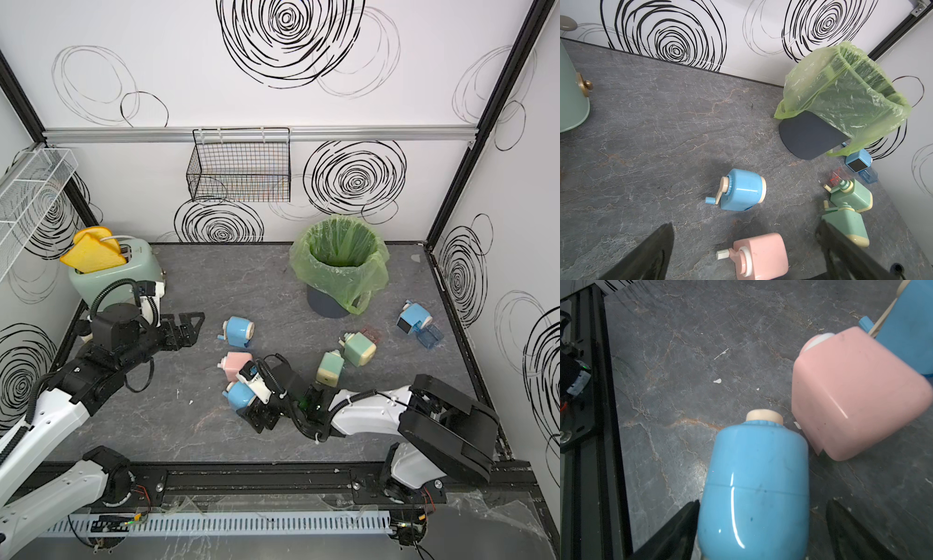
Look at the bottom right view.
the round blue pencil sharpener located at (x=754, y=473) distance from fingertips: 4.0 centimetres
